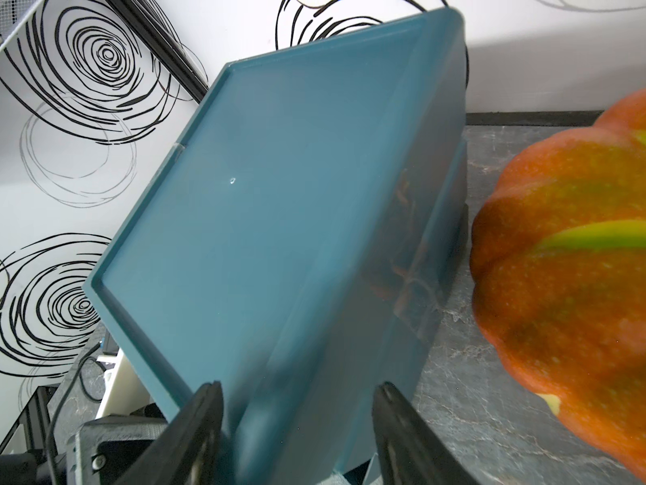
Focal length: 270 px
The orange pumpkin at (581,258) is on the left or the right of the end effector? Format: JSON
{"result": "right"}
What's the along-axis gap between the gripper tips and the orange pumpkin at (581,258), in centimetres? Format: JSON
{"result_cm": 6.0}
